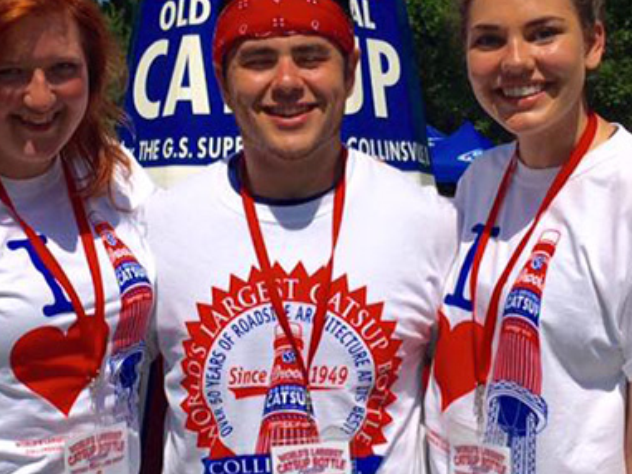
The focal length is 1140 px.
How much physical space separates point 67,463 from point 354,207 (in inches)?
31.8

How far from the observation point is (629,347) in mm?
2187

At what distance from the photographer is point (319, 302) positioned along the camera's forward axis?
2.37 m

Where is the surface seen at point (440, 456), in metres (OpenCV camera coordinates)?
(0.26, 0.47, 2.43)

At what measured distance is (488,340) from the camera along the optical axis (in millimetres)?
2371

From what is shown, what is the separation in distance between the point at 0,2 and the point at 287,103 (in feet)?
2.03

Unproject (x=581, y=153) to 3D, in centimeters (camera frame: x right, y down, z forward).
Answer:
(54, -17, 236)

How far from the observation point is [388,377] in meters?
2.43

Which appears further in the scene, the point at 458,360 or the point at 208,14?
the point at 208,14

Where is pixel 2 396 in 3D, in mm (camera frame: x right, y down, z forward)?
(-614, 314, 2198)

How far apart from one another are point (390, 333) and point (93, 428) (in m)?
0.65

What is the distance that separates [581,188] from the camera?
2.31 metres

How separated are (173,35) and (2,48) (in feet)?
5.64

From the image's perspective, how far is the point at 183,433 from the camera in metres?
2.43

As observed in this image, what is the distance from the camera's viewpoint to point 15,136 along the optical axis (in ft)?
7.50

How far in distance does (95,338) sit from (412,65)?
2.28m

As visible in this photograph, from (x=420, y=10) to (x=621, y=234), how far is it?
20.7 meters

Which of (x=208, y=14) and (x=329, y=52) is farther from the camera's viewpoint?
(x=208, y=14)

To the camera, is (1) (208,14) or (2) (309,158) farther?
(1) (208,14)

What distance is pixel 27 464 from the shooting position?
220cm

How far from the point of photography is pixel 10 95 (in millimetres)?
2257
